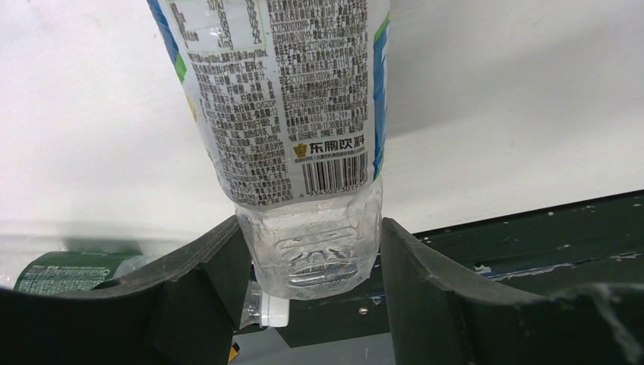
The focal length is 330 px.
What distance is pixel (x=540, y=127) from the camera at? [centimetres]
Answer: 18.3 cm
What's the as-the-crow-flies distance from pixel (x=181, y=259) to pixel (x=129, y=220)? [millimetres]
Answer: 159 mm
